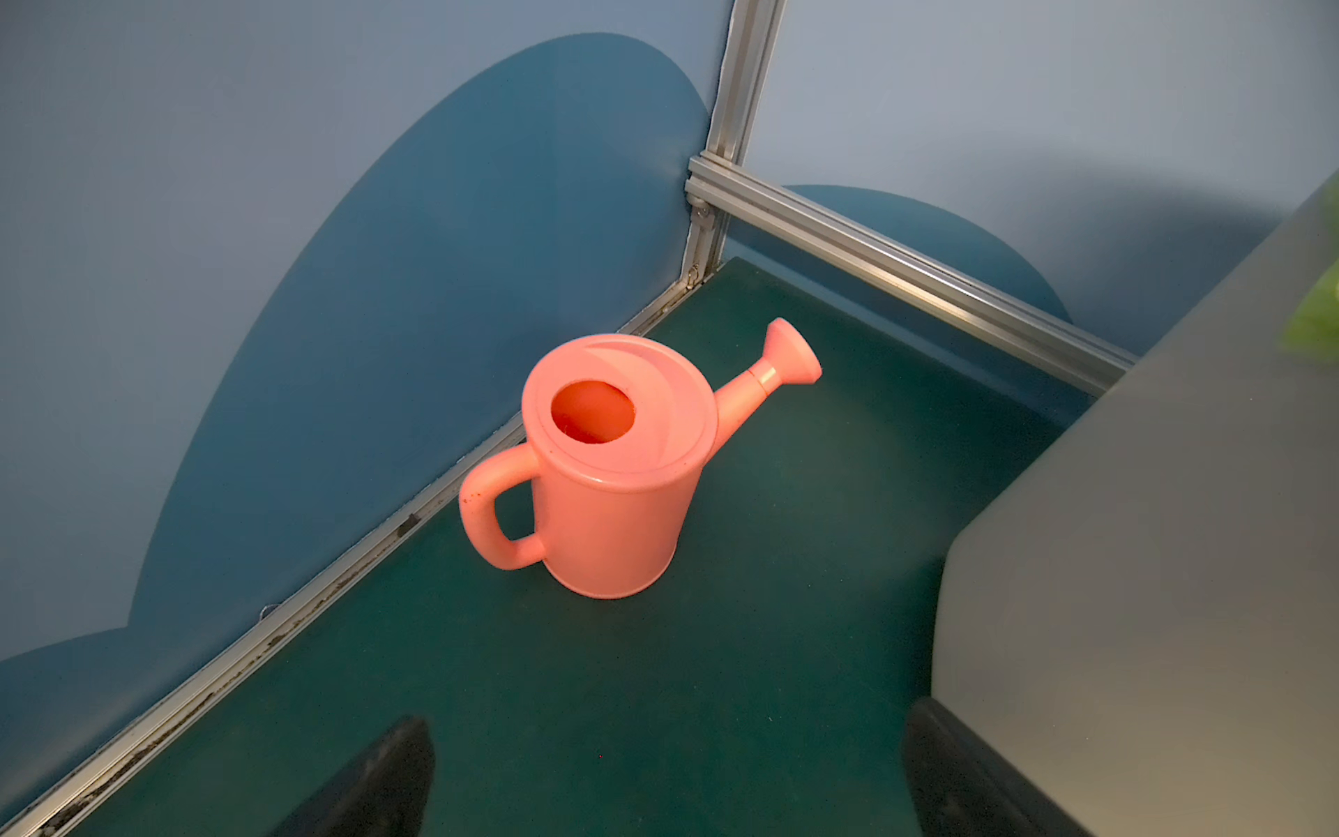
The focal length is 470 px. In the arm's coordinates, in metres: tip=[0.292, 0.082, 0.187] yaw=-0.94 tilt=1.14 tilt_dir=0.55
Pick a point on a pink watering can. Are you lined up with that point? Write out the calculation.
Pink watering can: pixel (615, 464)
Spot straight below the gripper: (591, 811)
Error right in the image ~ -0.006 m (measured parallel to the ground, though from here the point appears right of the landing spot)
Error up in the image ~ 0.109 m
Image right, in the arm's axes = (cos(yaw), sin(yaw)) = (cos(-0.94), sin(-0.94)) = (0.590, -0.808)
Image up, in the arm's axes = (-sin(yaw), cos(yaw)) = (0.808, 0.590)
Move = error right * image right + error up * image up = -0.006 * (0.590, -0.808) + 0.109 * (0.808, 0.590) = (0.085, 0.069) m
New position = tip + move = (0.292, 0.082) + (0.085, 0.069) = (0.377, 0.151) m
Distance to move = sqrt(0.085**2 + 0.069**2) = 0.109 m
Lined up (within 0.02 m)? 0.109 >= 0.02, so no
